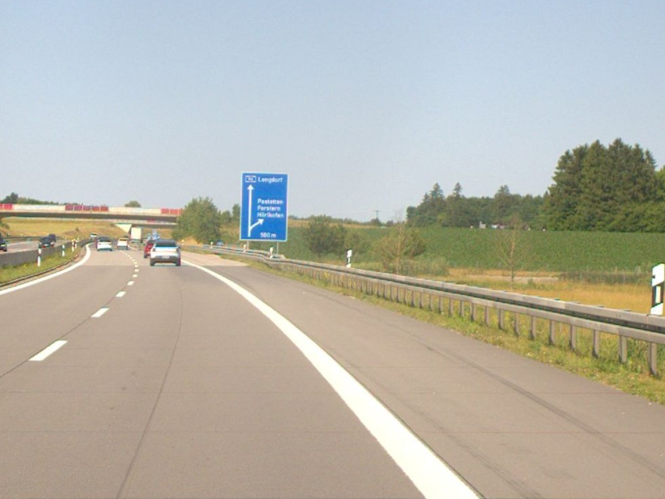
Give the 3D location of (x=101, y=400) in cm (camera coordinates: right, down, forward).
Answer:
(-218, 141, 2201)

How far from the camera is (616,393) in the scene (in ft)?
77.6

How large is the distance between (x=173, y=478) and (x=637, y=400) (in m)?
8.46

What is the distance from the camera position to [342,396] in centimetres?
2299

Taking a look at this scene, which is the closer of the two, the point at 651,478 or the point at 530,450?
the point at 651,478

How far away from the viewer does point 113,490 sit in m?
14.2

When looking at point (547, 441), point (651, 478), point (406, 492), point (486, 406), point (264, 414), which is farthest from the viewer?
point (486, 406)

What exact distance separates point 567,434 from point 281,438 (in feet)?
7.58

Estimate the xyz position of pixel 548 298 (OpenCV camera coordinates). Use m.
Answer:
(3.33, 0.75, 36.30)

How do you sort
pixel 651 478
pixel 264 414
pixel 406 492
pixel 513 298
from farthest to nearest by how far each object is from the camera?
pixel 513 298
pixel 264 414
pixel 651 478
pixel 406 492

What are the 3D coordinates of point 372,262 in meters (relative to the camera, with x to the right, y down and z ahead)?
(1.28, 0.41, 75.99)

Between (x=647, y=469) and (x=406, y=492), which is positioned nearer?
(x=406, y=492)

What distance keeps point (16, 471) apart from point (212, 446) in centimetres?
232

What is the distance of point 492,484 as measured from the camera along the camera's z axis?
14.7m

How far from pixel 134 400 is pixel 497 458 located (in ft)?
20.0

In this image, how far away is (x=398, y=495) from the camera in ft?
46.2

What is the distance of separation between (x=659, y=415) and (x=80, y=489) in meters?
7.53

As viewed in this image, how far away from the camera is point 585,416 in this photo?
20.5m

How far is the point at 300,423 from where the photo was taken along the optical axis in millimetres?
19280

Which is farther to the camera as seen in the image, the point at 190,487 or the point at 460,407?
the point at 460,407

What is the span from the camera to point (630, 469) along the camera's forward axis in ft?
52.0

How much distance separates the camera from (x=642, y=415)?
20.5 meters

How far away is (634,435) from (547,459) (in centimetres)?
225
